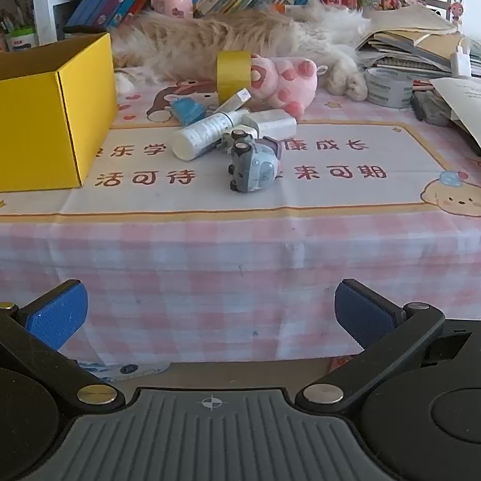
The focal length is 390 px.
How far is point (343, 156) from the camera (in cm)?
40.0
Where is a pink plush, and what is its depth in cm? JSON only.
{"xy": [288, 81], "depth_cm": 46.6}
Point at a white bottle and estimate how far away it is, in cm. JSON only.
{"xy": [206, 135], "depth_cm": 39.3}
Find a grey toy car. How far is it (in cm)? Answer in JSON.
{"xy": [253, 167], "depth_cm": 32.3}
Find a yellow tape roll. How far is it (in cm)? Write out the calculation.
Position in the image: (233, 74)
Endpoints: (216, 78), (252, 78)
Size in pixels = 252 - 216 = 36 px
Real size: about 4.5 cm
Distance = focal length * real size / size in pixels = 390 * 4.5 / 36 = 48.8 cm
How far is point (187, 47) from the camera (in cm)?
60.7
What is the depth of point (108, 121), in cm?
47.2
